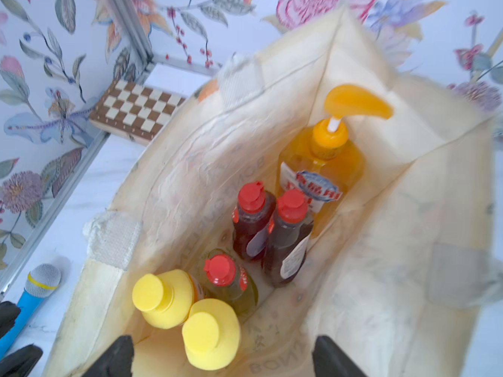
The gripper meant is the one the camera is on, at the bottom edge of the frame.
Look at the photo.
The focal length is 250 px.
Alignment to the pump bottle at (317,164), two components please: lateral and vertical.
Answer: That's 10.3cm to the right and 0.6cm up.
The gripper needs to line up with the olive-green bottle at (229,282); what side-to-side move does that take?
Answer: Maybe 0.6cm to the right.
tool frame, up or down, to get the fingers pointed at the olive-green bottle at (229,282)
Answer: Move down.
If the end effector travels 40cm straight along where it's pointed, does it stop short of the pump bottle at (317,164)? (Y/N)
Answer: N
